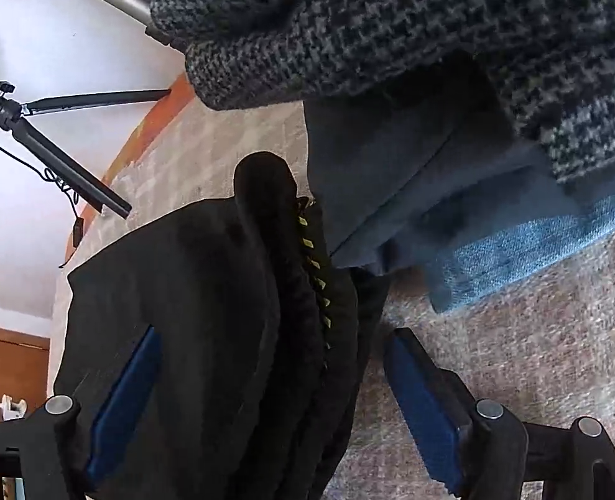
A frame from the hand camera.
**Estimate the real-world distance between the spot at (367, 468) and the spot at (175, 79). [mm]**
395 mm

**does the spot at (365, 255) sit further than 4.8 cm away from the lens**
yes

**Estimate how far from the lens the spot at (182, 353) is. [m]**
0.19 m

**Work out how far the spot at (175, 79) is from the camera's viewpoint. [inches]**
14 in

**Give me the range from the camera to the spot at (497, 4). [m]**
0.03 m

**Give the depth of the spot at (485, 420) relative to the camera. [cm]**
7 cm

